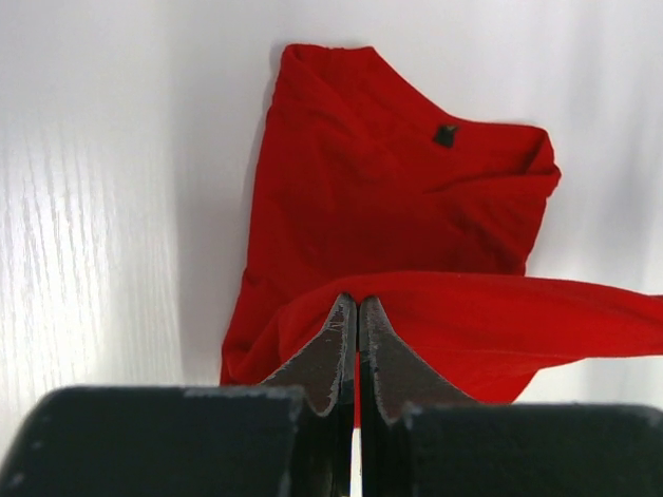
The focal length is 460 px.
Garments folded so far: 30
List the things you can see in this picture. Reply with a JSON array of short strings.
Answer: ["red shirt", "small black neck tag", "black gripper", "white table"]
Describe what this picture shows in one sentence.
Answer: A black gripper is over a red shirt that lies partly folded on a white surface.
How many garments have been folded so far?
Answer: 30 garments have been folded so far.
dist the spot at column 400, row 132 to the shirt at column 393, row 184, in metres?
Answer: 0.035 metres
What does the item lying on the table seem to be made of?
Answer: It seems to be made of soft fabric.
